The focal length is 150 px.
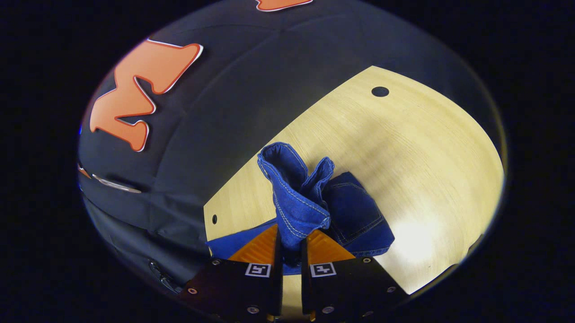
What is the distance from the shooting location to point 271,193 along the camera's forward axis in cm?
43.2

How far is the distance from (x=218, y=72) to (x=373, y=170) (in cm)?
41.6

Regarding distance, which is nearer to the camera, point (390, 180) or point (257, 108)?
point (390, 180)

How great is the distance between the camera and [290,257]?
10.1 centimetres

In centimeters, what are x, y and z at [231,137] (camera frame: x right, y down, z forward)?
(-17.6, -9.6, 41.2)

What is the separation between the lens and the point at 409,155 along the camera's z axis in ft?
0.751

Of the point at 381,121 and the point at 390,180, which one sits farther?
the point at 381,121

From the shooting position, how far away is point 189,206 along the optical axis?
60.9cm

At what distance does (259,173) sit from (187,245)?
0.821m

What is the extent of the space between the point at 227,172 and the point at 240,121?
0.265 meters

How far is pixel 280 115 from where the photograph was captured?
43.2cm

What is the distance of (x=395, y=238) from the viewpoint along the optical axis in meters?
0.182

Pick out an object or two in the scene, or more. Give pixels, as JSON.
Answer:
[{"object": "jeans", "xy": [298, 197]}]

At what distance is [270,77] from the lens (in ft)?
0.971

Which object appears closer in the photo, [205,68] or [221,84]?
[205,68]

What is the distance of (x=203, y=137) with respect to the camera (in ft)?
1.178

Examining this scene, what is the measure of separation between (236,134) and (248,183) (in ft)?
0.708

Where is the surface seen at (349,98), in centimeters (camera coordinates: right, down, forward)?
(19.6, -24.4, 38.8)
